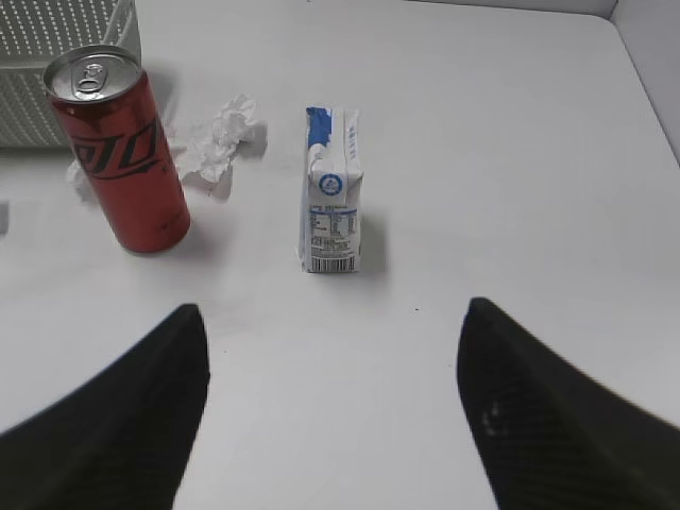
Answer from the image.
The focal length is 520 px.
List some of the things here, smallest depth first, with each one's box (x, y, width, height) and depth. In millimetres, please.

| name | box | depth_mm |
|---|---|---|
| red soda can | [44, 45, 146, 208] | 286 |
| white blue carton | [299, 107, 64, 166] | 347 |
| crumpled white tissue | [66, 95, 190, 108] | 424 |
| gray mesh basket | [0, 0, 140, 149] | 523 |

